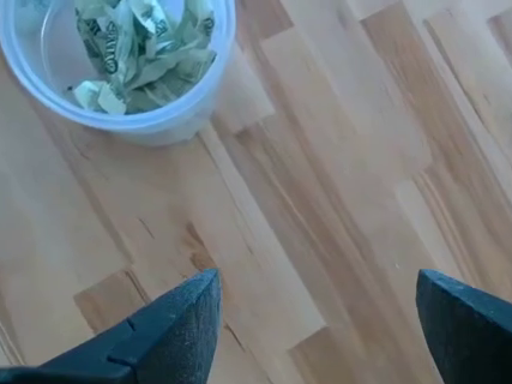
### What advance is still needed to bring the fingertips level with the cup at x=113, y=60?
11.8 centimetres

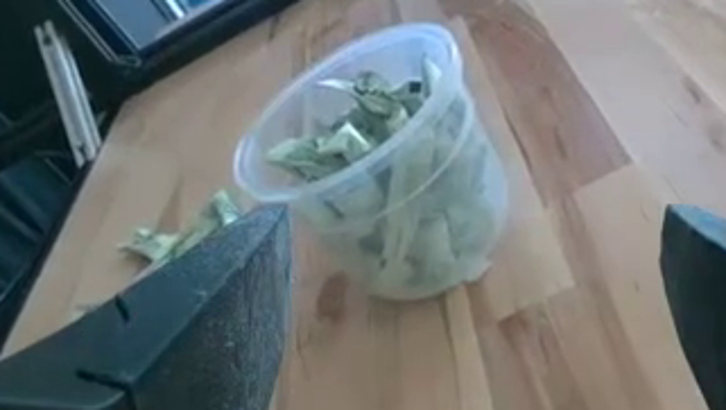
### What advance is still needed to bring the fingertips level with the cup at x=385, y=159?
14.5 centimetres

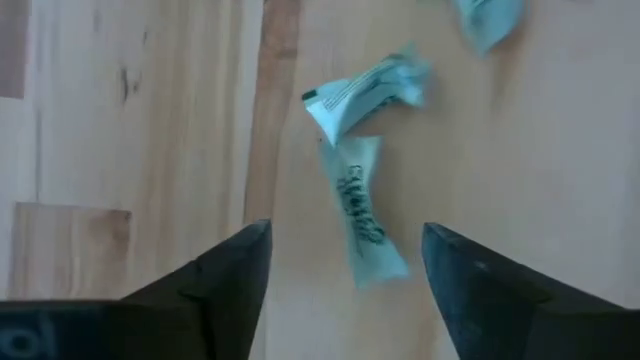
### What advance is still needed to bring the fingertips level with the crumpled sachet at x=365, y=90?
3.1 centimetres

